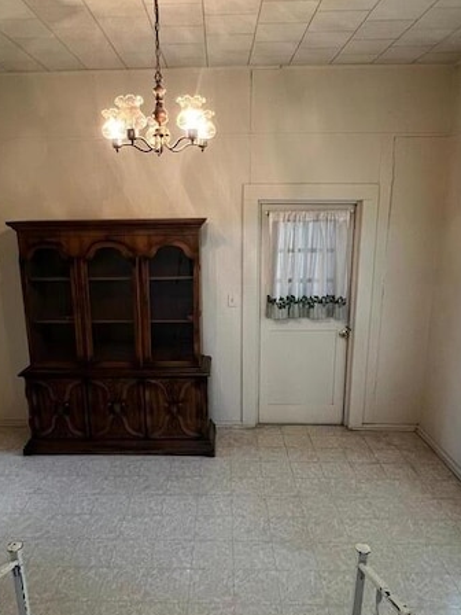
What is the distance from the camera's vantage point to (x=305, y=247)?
405 cm

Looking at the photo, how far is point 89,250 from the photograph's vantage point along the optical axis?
3.49 m

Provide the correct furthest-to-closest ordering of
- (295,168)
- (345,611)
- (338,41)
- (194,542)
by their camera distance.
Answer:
(295,168), (338,41), (194,542), (345,611)

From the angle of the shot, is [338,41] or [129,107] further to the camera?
[338,41]

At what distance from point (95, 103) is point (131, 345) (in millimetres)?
2012

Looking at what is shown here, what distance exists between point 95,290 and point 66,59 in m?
1.74

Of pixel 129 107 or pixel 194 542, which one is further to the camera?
pixel 194 542

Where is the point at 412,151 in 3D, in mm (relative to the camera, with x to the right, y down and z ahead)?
(1453, -1243, 3846)

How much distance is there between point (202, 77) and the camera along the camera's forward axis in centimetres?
370

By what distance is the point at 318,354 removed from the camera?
13.7 feet

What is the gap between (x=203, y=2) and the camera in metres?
2.62

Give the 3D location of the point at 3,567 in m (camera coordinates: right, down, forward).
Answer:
(-0.71, 0.82, 1.31)

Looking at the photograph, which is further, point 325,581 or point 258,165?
point 258,165

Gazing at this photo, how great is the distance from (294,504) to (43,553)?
1635mm

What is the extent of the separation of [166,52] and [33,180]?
58.7 inches

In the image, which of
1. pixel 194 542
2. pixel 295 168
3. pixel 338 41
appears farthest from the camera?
pixel 295 168

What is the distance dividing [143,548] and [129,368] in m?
1.44

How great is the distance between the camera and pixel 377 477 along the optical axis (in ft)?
11.2

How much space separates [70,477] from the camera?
3.32 metres

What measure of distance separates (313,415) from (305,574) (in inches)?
76.1

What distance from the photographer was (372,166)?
3.86 metres

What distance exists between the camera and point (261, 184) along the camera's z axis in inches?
151

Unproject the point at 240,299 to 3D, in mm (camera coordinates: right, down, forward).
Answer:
(69, -46, 4010)
